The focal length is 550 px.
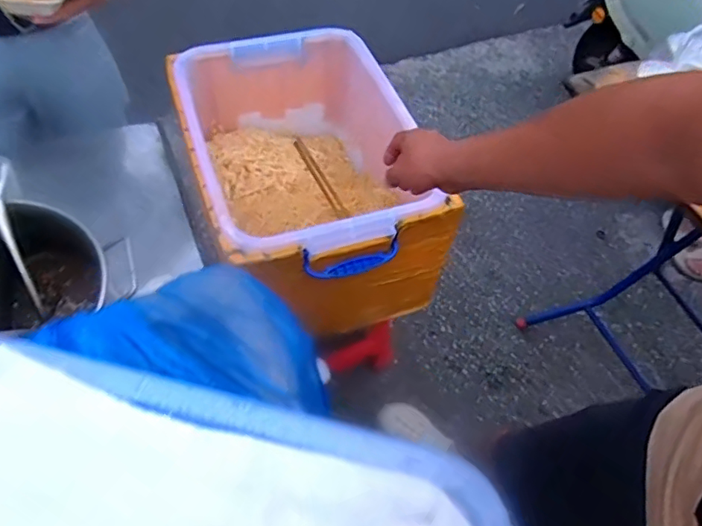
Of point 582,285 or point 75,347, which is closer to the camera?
point 75,347

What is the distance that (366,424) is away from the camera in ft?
4.505

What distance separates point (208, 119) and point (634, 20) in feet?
5.279

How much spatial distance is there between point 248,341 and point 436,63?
7.145 feet

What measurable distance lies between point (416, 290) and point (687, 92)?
2.228 ft

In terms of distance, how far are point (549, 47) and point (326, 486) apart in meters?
2.635

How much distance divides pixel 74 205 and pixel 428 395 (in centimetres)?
98.5

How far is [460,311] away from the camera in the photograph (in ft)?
5.486

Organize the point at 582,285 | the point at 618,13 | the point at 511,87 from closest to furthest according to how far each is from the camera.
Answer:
1. the point at 582,285
2. the point at 618,13
3. the point at 511,87

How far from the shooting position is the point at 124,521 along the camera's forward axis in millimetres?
376

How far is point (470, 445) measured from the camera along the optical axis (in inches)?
54.93

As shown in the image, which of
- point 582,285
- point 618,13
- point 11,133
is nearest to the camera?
point 11,133

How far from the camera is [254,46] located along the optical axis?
1066 millimetres

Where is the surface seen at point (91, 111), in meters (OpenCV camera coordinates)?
(-0.556, -0.325, 1.173)

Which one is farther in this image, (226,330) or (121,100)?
(121,100)

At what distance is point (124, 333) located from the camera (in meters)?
0.493

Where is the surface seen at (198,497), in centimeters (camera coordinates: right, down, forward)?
(-11.2, 17.2, 40.2)

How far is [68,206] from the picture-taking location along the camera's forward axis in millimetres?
1217

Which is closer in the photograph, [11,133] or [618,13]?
[11,133]

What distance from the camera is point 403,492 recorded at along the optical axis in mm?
425

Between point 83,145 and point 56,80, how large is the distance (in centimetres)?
14.5

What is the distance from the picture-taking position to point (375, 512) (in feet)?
1.356

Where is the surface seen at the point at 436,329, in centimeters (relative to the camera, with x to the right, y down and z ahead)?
(25.2, 19.7, 161.5)
